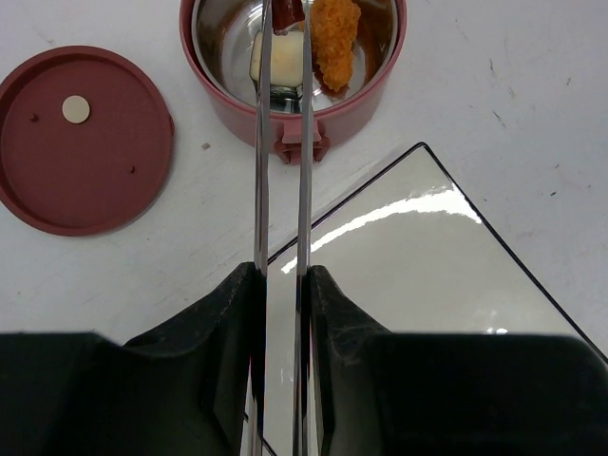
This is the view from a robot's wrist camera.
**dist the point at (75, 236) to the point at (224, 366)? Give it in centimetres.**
24.6 cm.

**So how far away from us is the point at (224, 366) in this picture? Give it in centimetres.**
8.6 cm.

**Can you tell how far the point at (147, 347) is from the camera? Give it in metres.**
0.068 m.

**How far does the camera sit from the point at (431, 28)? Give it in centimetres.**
29.9 cm.

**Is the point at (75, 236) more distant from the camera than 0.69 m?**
No.

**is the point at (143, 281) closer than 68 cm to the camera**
Yes.

